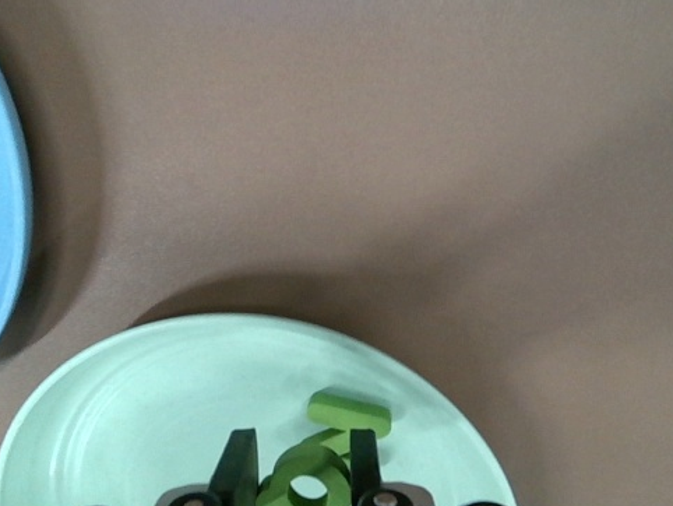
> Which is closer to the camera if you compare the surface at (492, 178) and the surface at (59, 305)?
The surface at (492, 178).
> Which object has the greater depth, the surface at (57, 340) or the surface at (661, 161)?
The surface at (57, 340).
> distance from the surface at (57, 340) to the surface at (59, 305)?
1.5 cm.
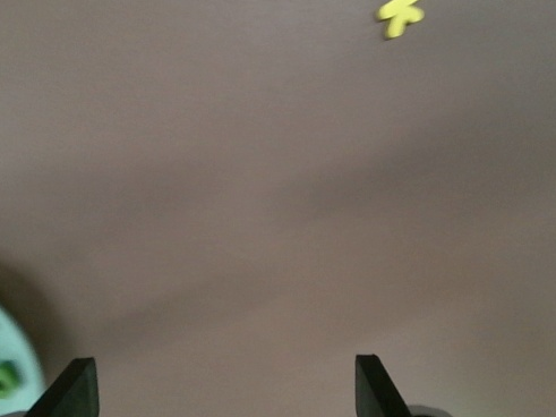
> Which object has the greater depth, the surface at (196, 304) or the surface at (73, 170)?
The surface at (196, 304).
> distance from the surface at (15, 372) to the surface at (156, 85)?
22.5 cm.
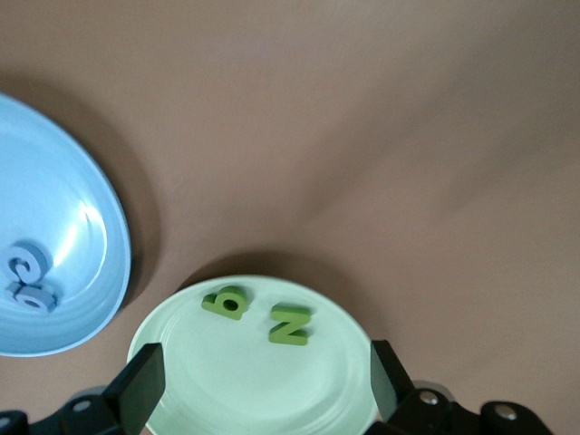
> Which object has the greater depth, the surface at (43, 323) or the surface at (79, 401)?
The surface at (43, 323).
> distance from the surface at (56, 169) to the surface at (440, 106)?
26.4 cm.
